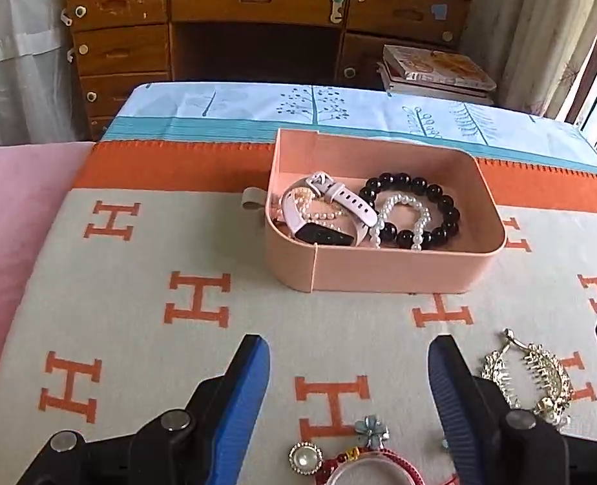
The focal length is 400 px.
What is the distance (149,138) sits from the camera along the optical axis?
39.2 centimetres

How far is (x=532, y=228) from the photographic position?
337 millimetres

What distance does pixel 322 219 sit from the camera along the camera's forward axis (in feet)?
1.07

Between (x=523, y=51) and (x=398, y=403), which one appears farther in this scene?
(x=523, y=51)

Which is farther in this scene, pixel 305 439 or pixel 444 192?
pixel 444 192

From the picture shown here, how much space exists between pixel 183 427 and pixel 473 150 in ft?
1.43

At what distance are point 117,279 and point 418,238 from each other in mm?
232

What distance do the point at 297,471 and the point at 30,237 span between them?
1.528ft

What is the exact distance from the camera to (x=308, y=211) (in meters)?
0.33

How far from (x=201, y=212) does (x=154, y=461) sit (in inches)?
10.74

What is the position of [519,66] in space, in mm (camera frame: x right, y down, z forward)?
(464, -381, 694)

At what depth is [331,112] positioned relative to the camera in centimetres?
44.9

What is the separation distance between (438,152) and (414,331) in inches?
6.64

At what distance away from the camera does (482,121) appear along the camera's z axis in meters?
0.47

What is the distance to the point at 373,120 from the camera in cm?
44.4

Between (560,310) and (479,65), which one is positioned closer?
(560,310)

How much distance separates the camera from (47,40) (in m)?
0.94

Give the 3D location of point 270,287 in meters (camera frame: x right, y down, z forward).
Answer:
(-0.020, 0.032, 0.282)

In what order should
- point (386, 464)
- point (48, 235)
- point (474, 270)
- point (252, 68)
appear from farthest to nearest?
1. point (252, 68)
2. point (48, 235)
3. point (474, 270)
4. point (386, 464)

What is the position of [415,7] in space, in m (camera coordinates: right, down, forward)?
(0.300, -0.645, 0.912)

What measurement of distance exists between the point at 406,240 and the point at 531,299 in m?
0.12

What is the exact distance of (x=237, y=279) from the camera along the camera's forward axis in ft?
0.94

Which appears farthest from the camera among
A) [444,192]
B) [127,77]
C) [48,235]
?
[127,77]
